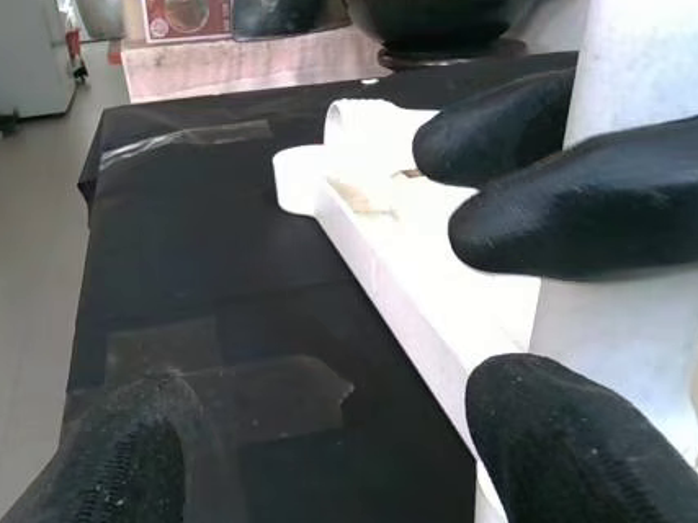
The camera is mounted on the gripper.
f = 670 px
Give me the depth of the spot at x=156, y=56. 49in
Give me the depth of the spot at x=362, y=62. 52in
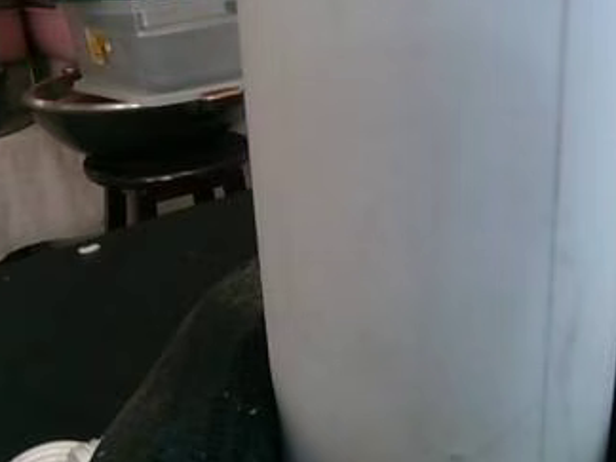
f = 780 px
Give me the depth of the spot at x=27, y=143. 47in
Give me the depth of the spot at x=310, y=80. 2in
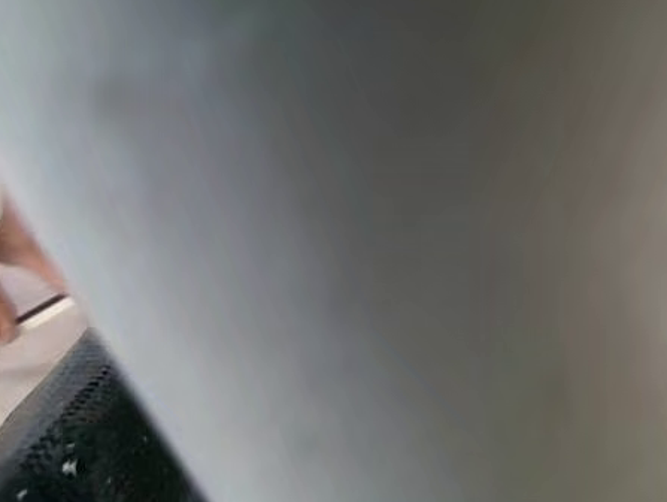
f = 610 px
Give me the depth of the spot at x=520, y=245. 2in
